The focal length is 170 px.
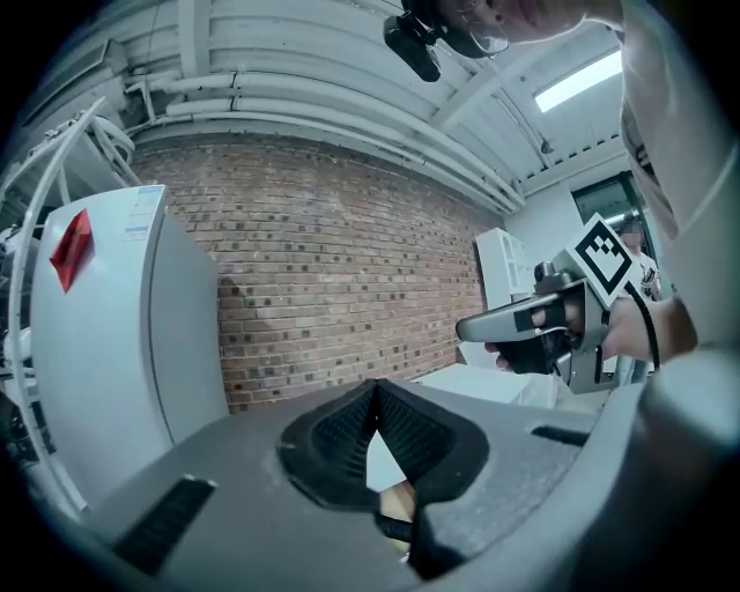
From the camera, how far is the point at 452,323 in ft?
4.628

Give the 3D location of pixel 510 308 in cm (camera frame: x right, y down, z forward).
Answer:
(12.5, 1.3, 13.4)

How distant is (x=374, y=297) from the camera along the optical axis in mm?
1101

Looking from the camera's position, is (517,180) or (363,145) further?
(517,180)

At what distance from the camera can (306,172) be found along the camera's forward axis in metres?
1.006

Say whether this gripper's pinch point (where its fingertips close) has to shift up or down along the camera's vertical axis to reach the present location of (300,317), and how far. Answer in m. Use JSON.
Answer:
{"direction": "down", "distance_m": 0.073}

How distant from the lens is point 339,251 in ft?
3.401

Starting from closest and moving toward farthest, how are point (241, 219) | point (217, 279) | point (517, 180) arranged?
1. point (217, 279)
2. point (241, 219)
3. point (517, 180)

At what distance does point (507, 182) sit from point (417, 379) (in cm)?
311.8

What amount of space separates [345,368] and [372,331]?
277mm

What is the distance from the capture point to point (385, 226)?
48.40 inches

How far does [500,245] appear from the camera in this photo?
1.466 meters

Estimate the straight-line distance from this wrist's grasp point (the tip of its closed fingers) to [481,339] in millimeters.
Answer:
109

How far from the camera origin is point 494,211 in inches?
92.26

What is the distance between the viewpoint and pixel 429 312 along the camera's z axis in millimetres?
1302

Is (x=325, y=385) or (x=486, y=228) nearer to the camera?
(x=325, y=385)

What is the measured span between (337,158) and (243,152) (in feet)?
2.228

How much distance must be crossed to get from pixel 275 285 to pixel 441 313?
3.940 feet

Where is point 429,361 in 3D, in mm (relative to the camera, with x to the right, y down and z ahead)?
(433, 515, 1239)

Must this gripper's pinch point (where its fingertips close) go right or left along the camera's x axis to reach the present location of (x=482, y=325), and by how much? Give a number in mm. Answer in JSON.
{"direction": "right", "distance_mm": 99}

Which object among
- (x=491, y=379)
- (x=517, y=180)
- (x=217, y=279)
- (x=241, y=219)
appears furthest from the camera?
(x=517, y=180)

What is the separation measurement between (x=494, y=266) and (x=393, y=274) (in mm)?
1136

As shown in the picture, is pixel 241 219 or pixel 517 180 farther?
pixel 517 180

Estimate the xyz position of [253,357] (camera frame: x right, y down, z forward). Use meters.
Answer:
(-0.592, 0.321, 0.745)

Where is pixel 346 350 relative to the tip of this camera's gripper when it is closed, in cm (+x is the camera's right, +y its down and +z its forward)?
(-15.8, 27.7, 85.9)

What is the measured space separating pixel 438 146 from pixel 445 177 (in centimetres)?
46.8

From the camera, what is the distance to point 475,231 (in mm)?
1868
